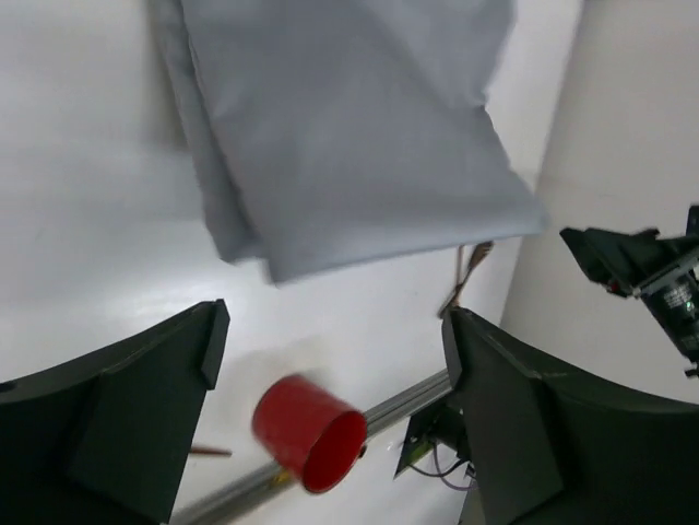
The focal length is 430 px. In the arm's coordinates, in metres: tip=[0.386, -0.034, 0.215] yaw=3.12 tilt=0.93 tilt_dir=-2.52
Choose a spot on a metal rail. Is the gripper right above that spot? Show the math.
Metal rail: pixel (238, 498)
Going straight down, the gripper lands at: (113, 210)
Offset right in the image ≈ 0.069 m
Offset up in the image ≈ -0.333 m
Image right, in the arm's axes = (cos(yaw), sin(yaw)) = (cos(3.12), sin(3.12)) = (-1.000, 0.022)
Image up, in the arm's axes = (-sin(yaw), cos(yaw)) = (-0.022, -1.000)
Move = offset right × image right + offset up × image up = 0.069 × (-1.000, 0.022) + (-0.333) × (-0.022, -1.000) = (-0.062, 0.335) m
Target = tip + move = (0.386, -0.034) + (-0.062, 0.335) = (0.324, 0.301) m
Distance to move = √((-0.062)² + 0.335²) = 0.341 m
Lined up (within 0.02 m)? 0.341 ≥ 0.02, so no
